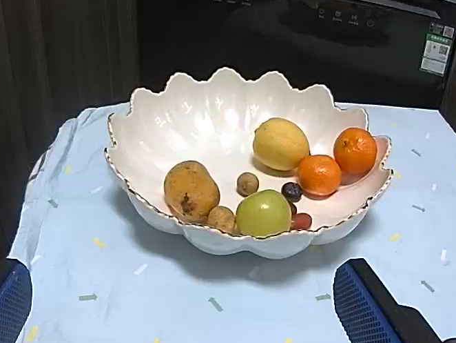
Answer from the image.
A person faces the camera. To push the brownish pear toward the yellow lemon, which way should they slide it, their left or right?
left
If you stood in front of the camera, facing it, which way, left or right, would you turn your head to look straight at the built-in dishwasher?
left
Suppose someone insists the built-in dishwasher is not farther from the camera than the brownish pear. Are they wrong or right?
wrong
If a depth map placed the brownish pear at the distance where the built-in dishwasher really is, would the mapped distance for the brownish pear be too high or too low?
too high
A horizontal line sweeps down the photo from the top edge. Which of the green apple or the built-in dishwasher does it touch first?
the built-in dishwasher
Which side of the brownish pear is the inner side, facing the yellow lemon, in the image, left or right?
right
